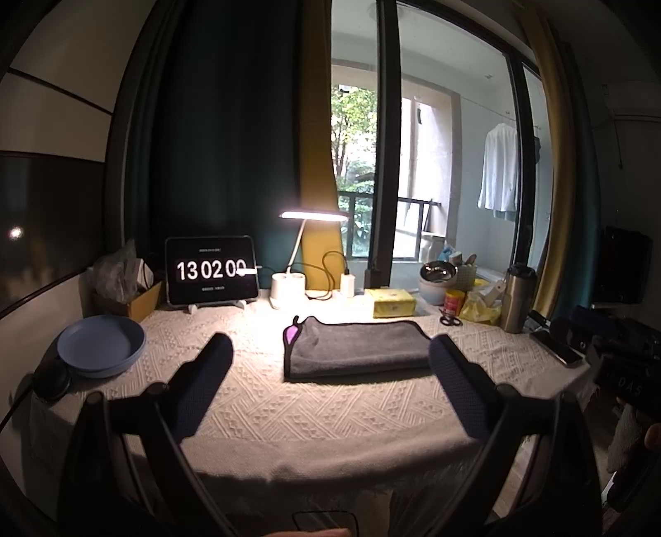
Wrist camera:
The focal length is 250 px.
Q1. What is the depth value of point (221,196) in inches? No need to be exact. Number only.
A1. 25

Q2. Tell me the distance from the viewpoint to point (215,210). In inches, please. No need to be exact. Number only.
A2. 25

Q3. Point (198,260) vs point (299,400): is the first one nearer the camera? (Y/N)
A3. N

